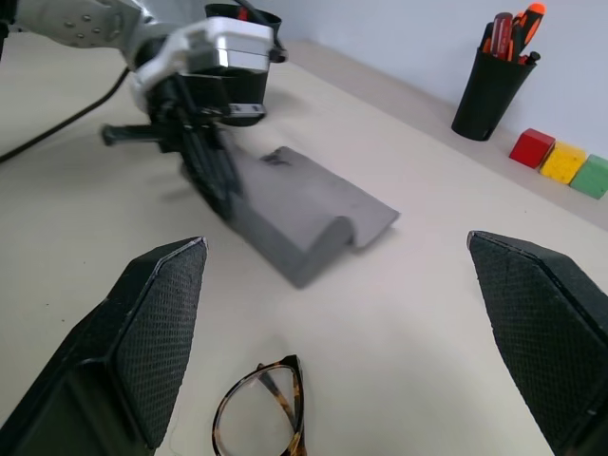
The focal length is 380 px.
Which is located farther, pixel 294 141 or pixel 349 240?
pixel 294 141

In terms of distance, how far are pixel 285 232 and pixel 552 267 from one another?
0.19m

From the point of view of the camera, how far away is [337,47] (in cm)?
82.0

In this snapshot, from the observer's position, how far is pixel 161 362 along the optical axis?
0.232ft

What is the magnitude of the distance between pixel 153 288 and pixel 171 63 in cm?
22.3

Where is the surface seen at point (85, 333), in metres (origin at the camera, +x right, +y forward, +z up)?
(-0.035, 0.059, -0.017)

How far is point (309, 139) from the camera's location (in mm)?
445

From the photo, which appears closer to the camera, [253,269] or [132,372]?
[132,372]

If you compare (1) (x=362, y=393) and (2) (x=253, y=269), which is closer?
(1) (x=362, y=393)

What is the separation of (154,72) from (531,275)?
0.26m

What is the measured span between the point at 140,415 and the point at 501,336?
0.08 m

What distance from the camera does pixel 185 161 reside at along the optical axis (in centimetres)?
27.9

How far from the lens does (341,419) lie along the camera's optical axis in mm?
191

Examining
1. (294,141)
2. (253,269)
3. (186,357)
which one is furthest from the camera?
(294,141)

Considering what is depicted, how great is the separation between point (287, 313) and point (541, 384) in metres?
0.18

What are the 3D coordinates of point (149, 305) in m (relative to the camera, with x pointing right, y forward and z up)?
(-0.028, 0.067, -0.014)

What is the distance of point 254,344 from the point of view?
8.51 inches

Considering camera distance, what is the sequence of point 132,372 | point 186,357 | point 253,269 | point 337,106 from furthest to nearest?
point 337,106, point 253,269, point 186,357, point 132,372

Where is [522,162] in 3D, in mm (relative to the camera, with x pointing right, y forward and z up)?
(307, 522, 90)

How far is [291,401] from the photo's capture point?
194 millimetres

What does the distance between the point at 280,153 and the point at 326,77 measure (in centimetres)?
33.0

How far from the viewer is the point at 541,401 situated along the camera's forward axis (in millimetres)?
70

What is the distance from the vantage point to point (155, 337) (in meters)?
0.07
